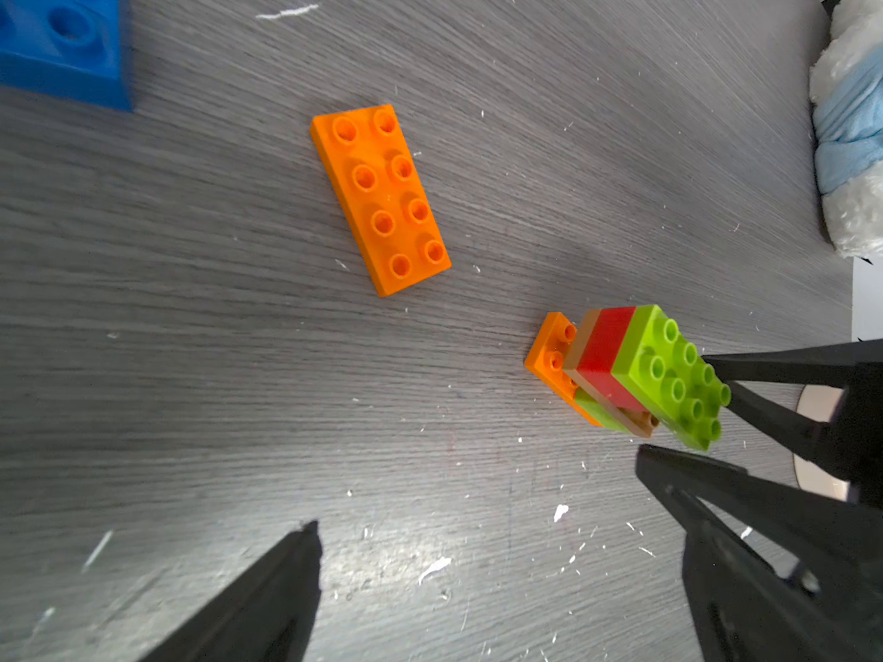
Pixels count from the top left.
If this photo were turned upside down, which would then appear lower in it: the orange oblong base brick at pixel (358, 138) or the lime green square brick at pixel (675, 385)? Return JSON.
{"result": "the orange oblong base brick"}
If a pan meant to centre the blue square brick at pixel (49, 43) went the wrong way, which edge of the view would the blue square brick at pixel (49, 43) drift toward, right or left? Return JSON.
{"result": "left"}
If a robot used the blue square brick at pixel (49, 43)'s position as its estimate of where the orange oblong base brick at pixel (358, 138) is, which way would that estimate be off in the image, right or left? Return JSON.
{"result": "left"}
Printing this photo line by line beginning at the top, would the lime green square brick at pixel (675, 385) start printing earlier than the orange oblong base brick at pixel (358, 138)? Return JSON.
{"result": "no"}
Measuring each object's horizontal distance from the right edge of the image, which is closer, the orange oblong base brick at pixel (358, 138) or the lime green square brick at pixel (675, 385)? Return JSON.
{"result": "the lime green square brick"}
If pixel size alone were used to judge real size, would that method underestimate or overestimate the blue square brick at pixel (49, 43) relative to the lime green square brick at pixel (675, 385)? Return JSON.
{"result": "overestimate"}
